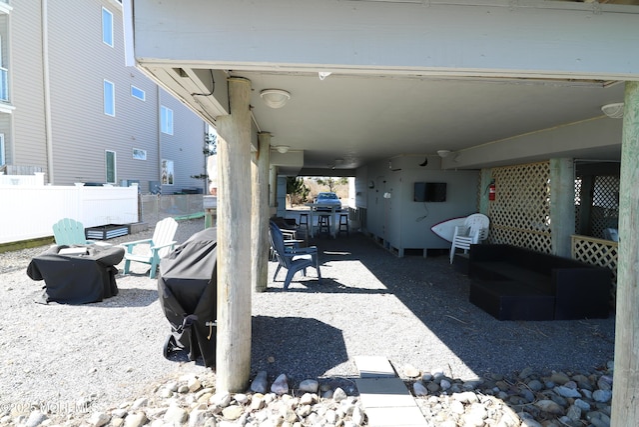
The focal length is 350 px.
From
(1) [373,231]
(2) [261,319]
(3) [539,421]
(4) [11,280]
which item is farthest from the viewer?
(1) [373,231]

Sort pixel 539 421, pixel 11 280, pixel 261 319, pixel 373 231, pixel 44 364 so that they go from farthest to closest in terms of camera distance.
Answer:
pixel 373 231, pixel 11 280, pixel 261 319, pixel 44 364, pixel 539 421

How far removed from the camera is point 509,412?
2361mm

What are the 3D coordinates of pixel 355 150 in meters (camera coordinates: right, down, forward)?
(0.77, -1.34, 7.50)

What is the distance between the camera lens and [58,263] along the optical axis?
4266 millimetres

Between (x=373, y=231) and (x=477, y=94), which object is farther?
(x=373, y=231)

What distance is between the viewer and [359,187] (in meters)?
13.0

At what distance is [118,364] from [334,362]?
1.80 m

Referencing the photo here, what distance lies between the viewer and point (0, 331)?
3.49 meters

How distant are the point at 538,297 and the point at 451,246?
3544mm

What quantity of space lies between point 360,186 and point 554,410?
10.6 m

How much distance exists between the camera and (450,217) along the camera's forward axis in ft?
25.8

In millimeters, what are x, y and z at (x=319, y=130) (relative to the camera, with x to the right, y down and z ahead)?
(-7, -1230, 5242)

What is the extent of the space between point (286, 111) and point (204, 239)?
1.72 meters

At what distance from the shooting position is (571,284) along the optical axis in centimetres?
406

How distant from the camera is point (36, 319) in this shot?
12.5 ft

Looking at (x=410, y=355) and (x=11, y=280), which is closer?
(x=410, y=355)

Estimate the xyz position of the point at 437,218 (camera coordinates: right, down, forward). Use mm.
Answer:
(2634, 111, 7867)

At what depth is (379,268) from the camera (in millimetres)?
6586

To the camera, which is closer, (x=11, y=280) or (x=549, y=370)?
(x=549, y=370)

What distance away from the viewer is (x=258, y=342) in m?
3.33

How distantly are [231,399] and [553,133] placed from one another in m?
4.87

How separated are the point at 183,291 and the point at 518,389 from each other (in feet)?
8.96
